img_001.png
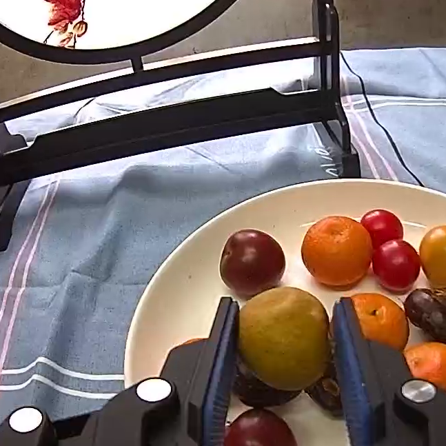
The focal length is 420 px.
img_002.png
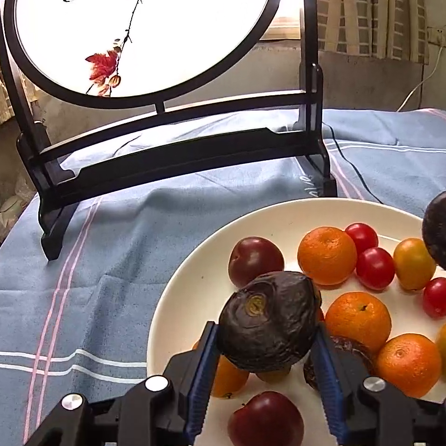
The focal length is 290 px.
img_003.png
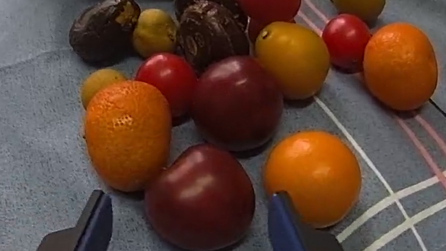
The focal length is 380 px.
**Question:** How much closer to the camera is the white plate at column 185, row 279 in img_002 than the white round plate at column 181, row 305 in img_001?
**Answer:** 2.0 inches

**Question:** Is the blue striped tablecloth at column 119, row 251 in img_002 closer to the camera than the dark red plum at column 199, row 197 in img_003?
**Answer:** no

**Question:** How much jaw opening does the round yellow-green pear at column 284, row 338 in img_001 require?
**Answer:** 0.9 inches

